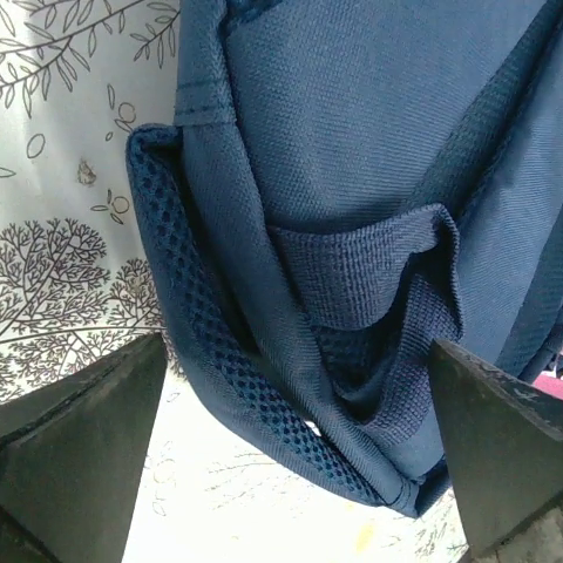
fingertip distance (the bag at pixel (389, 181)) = 56 mm.
